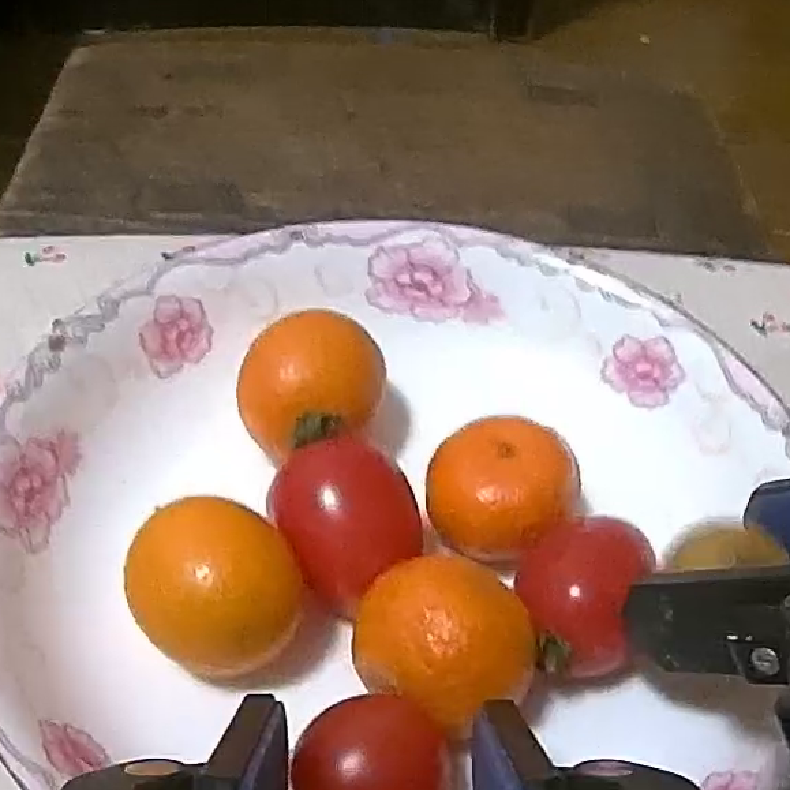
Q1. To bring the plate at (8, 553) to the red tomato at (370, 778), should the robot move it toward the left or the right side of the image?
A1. right

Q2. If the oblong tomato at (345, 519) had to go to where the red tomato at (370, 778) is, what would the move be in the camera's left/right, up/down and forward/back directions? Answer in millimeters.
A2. right 5, down 42, back 34

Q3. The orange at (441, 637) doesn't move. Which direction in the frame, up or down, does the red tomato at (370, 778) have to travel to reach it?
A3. up

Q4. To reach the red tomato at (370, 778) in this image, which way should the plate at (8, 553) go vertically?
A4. down

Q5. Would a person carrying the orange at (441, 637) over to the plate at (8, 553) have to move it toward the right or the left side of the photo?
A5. left

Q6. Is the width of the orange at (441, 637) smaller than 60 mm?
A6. Yes.

